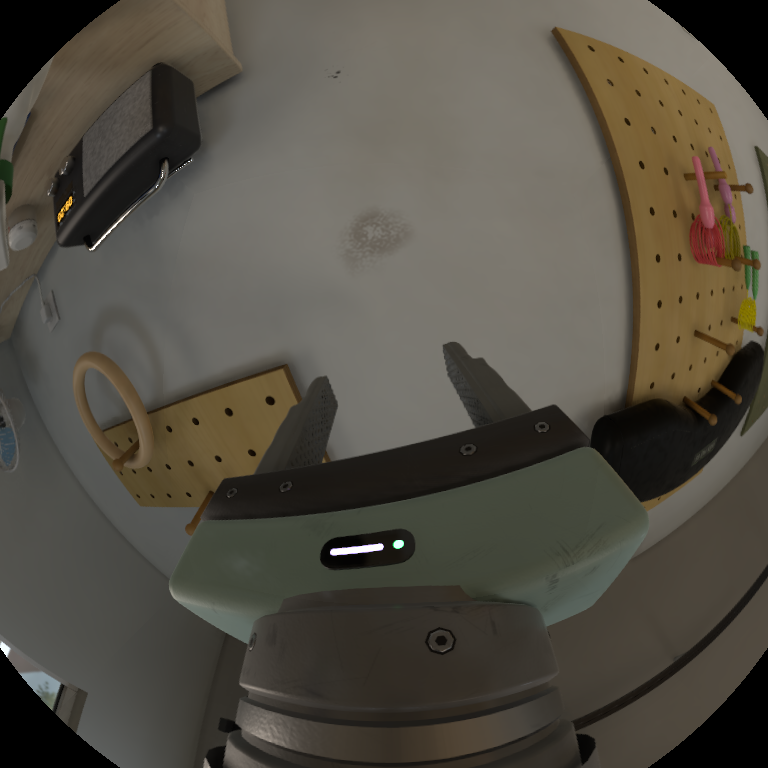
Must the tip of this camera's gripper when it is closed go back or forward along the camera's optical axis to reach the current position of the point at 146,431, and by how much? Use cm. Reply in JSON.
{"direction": "forward", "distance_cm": 14.5}

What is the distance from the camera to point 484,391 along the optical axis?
0.359 ft

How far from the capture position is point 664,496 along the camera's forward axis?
530mm

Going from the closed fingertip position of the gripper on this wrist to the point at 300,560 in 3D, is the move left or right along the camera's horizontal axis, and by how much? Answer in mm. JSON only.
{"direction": "left", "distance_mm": 20}

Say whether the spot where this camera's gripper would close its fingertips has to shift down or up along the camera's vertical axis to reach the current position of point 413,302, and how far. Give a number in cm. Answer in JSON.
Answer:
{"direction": "up", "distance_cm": 10.0}

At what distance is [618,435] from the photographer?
339mm

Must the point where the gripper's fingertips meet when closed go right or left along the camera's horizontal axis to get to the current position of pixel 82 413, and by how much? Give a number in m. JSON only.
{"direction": "left", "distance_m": 0.591}

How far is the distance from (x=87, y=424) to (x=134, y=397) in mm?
214

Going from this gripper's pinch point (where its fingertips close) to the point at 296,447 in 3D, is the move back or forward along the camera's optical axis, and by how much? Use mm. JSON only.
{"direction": "back", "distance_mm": 71}

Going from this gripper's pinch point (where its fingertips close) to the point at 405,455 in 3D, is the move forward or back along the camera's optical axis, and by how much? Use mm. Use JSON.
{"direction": "back", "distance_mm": 114}

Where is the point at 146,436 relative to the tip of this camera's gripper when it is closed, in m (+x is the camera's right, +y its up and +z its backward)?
(-0.384, -0.090, -0.146)

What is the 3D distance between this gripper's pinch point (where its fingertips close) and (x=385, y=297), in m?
0.194

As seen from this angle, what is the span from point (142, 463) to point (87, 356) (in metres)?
0.210

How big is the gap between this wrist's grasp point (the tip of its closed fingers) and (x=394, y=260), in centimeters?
20.7

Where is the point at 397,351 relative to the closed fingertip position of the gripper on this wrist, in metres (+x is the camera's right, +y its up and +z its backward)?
(0.016, 0.039, -0.193)

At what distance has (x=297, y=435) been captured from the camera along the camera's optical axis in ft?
0.396

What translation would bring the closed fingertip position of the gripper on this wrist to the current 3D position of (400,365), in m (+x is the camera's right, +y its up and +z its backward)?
(0.020, 0.020, -0.201)

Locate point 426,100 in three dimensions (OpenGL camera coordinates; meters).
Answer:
(0.056, 0.370, -0.230)

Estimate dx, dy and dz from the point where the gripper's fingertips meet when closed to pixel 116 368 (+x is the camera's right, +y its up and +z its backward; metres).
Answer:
(-0.414, 0.019, -0.106)

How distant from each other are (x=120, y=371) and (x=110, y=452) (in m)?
0.210
